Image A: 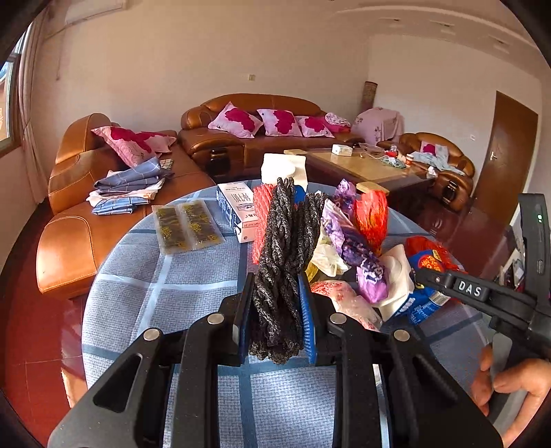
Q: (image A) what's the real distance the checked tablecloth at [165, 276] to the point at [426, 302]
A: ~0.31m
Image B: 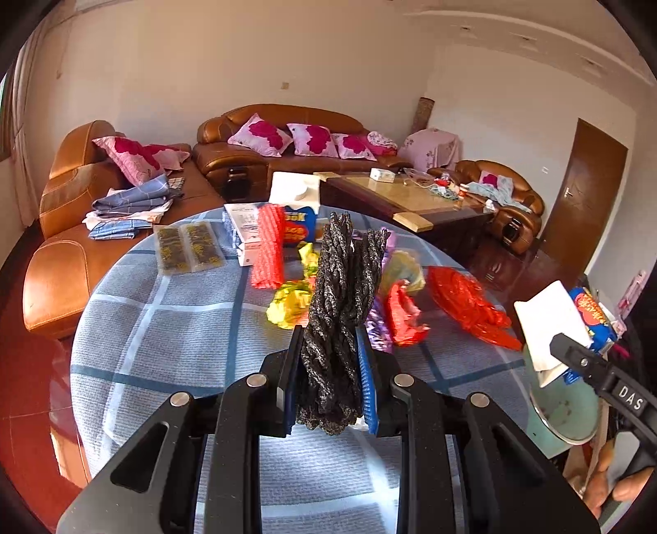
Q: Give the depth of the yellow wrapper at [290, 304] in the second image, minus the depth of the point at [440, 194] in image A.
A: -1.85m
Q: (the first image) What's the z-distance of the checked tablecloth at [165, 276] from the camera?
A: ~0.24m
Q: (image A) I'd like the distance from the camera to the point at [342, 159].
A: ~1.41m
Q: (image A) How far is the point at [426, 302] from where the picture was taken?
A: ~0.17m
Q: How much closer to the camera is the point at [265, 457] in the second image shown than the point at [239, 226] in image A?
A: 0.15m
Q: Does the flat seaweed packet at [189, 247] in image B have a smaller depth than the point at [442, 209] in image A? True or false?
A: true
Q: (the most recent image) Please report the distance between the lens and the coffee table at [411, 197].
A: ~1.39m
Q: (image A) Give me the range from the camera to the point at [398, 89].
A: ~2.91m
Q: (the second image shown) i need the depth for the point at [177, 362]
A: ~0.19m
